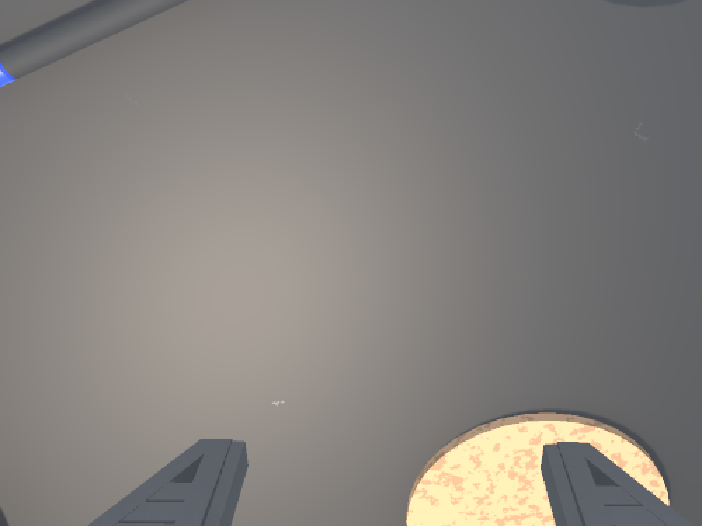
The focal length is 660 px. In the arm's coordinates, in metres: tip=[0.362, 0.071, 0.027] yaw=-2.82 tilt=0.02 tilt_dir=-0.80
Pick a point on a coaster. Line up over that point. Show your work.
Coaster: at (506, 509)
Going straight down, the gripper lands at: (399, 210)
Offset right in the picture: about 0.040 m
Offset up in the picture: about -0.109 m
Picture right, in the arm's axes = (cos(yaw), sin(yaw)) = (cos(-2.82), sin(-2.82)) = (-0.949, -0.316)
Picture up, in the arm's axes = (-sin(yaw), cos(yaw)) = (0.316, -0.949)
Move = offset right * picture right + offset up * picture up = 0.040 * (-0.949, -0.316) + (-0.109) * (0.316, -0.949) = (-0.072, 0.091) m
Target = tip + move = (0.362, 0.071) + (-0.072, 0.091) = (0.290, 0.162) m
Distance to move = sqrt((-0.072)^2 + 0.091^2) = 0.116 m
Lined up before the move (within 0.02 m)? 0.116 >= 0.02, so no
